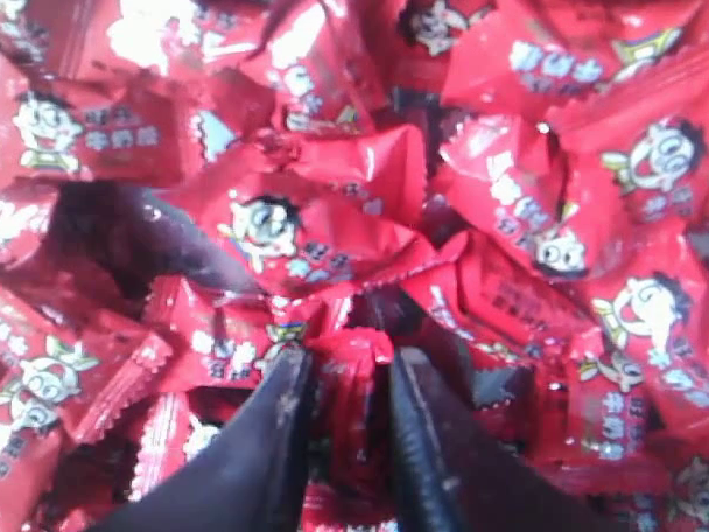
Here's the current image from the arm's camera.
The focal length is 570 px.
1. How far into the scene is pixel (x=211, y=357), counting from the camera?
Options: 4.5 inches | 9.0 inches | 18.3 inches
4.5 inches
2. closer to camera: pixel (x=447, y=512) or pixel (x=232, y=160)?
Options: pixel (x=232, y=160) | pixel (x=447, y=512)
pixel (x=447, y=512)
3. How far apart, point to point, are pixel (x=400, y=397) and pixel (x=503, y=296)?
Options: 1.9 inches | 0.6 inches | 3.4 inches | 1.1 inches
1.1 inches
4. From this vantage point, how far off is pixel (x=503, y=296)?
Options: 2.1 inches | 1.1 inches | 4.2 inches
4.2 inches
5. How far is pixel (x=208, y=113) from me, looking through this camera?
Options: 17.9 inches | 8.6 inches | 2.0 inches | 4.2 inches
4.2 inches
